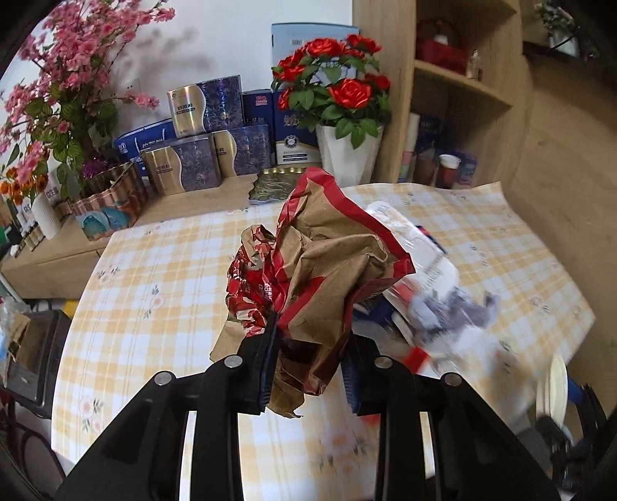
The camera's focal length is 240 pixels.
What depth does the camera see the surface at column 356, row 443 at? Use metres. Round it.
From where the picture was taken, the surface at column 356, row 443 is about 0.20 m away.
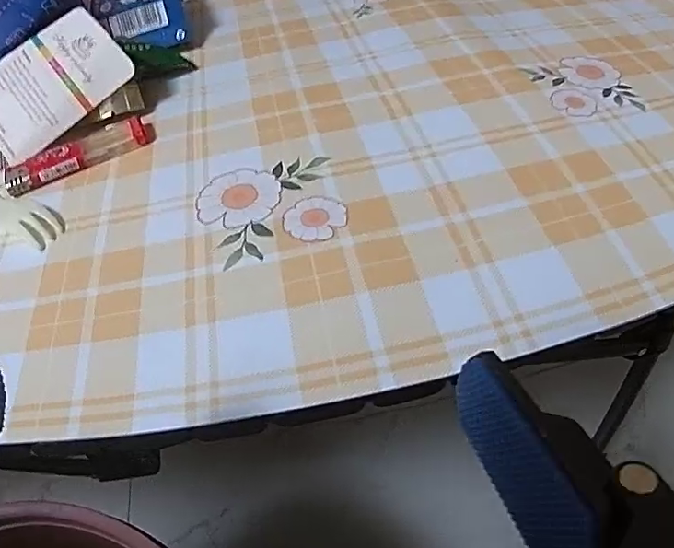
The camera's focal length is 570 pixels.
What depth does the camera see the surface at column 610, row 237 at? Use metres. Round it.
From where the picture was taken, the surface at column 610, row 237 is about 0.21 m away.
